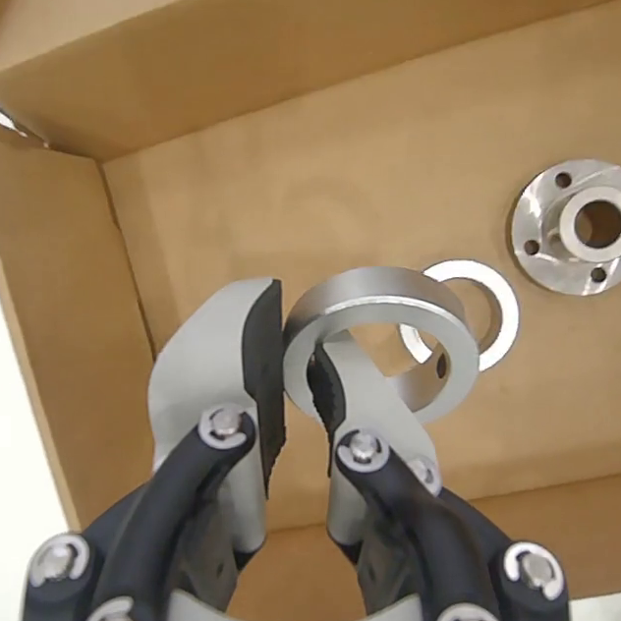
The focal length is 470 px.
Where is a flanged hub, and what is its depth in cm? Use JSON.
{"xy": [582, 225], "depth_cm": 19.4}
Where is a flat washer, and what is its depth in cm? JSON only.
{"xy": [504, 313], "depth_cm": 19.4}
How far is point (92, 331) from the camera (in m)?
0.204
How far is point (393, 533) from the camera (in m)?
0.078
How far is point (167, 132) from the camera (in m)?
0.219
